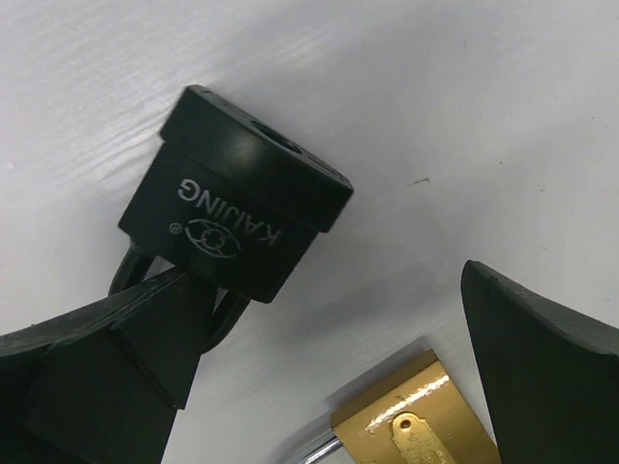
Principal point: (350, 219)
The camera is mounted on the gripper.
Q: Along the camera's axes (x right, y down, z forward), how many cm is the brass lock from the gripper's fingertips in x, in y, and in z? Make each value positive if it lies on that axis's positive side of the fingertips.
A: (2.9, 6.4, 1.5)
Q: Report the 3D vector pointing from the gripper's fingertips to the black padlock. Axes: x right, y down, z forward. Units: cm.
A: (-2.9, -2.1, -3.0)
